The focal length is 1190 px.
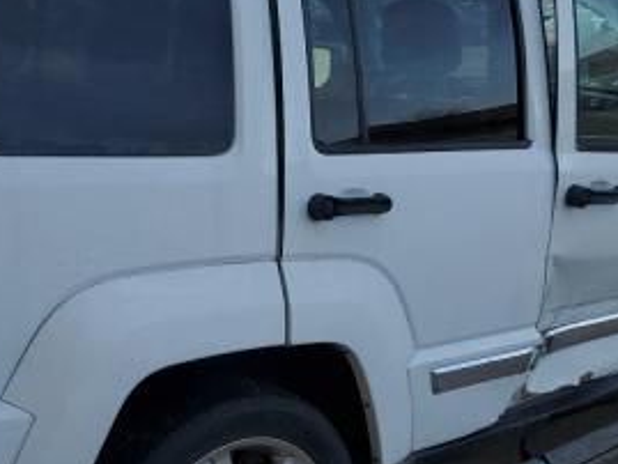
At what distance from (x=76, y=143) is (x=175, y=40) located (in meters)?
0.35

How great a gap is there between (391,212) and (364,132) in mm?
214

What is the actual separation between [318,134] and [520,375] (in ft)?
3.69

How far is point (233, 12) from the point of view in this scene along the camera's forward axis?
2.75 metres

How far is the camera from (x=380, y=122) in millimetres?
3068

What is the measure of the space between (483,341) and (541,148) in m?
0.58

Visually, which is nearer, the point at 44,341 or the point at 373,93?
the point at 44,341

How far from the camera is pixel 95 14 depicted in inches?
101

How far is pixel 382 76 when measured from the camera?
3.09 meters

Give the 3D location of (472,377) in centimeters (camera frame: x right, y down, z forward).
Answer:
(46, 41, 337)

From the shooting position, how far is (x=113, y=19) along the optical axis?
8.47ft

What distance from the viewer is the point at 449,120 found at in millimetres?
3261

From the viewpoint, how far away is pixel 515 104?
11.3 ft

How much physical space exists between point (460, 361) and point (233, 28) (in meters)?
1.18

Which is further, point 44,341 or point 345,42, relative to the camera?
point 345,42

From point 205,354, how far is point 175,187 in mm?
379

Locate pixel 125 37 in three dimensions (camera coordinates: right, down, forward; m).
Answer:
(-0.40, -0.42, 2.60)

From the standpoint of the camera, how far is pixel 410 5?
10.5 feet

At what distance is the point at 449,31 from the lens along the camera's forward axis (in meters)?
3.31

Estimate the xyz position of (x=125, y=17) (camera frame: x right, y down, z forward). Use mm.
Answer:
(-401, -466, 2600)

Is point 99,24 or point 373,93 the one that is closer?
point 99,24
